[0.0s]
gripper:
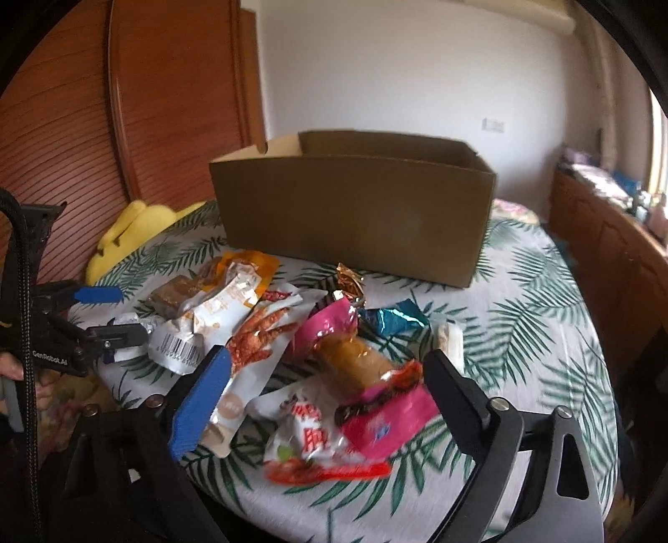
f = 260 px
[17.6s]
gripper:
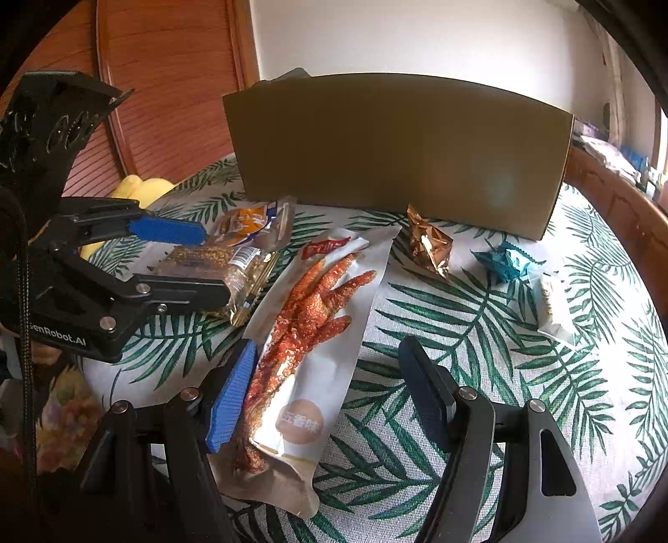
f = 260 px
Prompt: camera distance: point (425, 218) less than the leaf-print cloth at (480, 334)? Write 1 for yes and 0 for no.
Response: 0

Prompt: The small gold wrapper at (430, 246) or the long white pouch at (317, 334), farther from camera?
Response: small gold wrapper

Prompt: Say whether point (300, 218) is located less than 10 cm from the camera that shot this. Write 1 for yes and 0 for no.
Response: 0

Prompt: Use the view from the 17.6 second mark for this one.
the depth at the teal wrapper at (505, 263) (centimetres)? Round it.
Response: 13

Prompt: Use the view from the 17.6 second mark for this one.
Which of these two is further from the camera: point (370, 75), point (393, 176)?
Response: point (393, 176)

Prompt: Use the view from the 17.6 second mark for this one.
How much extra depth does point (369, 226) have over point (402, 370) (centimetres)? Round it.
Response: 10

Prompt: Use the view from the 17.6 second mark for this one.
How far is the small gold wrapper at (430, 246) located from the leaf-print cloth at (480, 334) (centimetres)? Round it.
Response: 6

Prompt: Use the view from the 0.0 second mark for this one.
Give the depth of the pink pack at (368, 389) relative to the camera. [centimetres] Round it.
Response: 14

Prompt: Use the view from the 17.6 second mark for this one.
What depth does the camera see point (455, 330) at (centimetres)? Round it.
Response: 13

